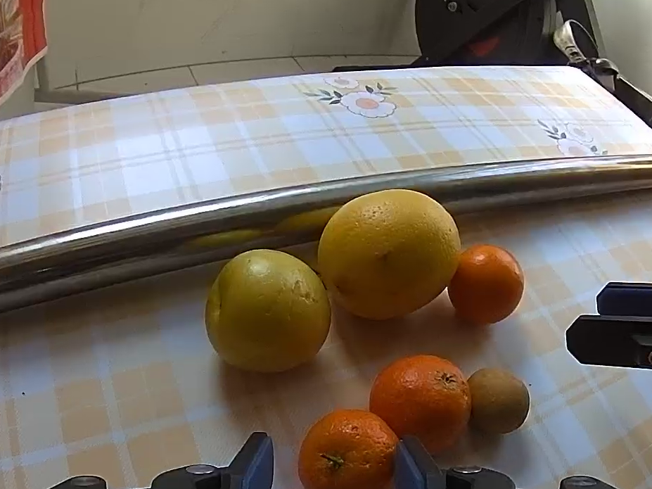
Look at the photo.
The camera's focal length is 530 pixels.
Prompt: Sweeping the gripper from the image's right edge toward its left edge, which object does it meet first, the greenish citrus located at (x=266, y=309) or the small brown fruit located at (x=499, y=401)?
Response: the small brown fruit

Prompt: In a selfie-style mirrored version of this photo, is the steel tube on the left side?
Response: no

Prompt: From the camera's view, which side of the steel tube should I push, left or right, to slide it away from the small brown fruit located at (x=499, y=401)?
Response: right

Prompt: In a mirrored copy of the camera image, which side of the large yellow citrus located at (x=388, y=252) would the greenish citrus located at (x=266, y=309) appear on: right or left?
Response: right

